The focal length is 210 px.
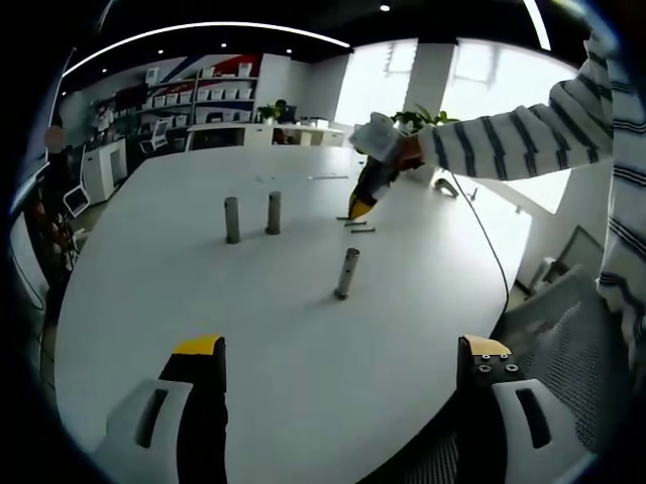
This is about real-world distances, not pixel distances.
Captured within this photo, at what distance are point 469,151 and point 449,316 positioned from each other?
238 mm

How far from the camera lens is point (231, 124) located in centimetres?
242.1

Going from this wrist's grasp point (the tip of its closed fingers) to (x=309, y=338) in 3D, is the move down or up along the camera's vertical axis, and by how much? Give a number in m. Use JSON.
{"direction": "down", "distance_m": 0.030}

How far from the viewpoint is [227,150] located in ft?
2.614

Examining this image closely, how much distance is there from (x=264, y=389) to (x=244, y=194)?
405 millimetres

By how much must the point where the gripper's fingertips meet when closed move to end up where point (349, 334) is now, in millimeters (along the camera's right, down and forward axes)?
(9, 30, 89)

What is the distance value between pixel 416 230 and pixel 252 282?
349mm

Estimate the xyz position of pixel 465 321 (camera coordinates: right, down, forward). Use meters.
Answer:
(0.173, 0.101, 0.241)

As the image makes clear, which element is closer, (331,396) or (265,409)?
(265,409)

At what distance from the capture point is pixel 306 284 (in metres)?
0.251

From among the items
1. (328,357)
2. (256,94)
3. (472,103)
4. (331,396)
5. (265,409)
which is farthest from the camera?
(256,94)

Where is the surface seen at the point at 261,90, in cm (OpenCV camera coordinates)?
(-180.1, -372.4, 384.7)

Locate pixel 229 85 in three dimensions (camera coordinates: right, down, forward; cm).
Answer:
(-244.7, -366.3, 334.1)

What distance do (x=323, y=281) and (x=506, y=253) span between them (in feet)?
1.718

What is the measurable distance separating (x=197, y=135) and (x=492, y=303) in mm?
5286

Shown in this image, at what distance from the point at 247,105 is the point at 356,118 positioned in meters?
2.640

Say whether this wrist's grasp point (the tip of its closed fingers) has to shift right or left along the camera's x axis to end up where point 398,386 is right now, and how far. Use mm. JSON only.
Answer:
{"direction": "right", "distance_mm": 52}

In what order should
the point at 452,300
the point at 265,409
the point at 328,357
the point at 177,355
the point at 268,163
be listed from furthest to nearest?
1. the point at 268,163
2. the point at 452,300
3. the point at 328,357
4. the point at 265,409
5. the point at 177,355

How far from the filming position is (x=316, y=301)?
0.233m

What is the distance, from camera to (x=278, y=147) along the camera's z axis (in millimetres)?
967

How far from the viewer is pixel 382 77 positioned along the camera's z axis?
276.1 cm

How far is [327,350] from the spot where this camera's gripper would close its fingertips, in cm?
8.0

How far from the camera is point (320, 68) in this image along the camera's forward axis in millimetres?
3867

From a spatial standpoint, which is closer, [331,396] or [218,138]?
[331,396]

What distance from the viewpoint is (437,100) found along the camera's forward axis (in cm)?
206.0

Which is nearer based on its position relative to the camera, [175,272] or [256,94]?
[175,272]

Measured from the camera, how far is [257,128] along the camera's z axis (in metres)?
2.407
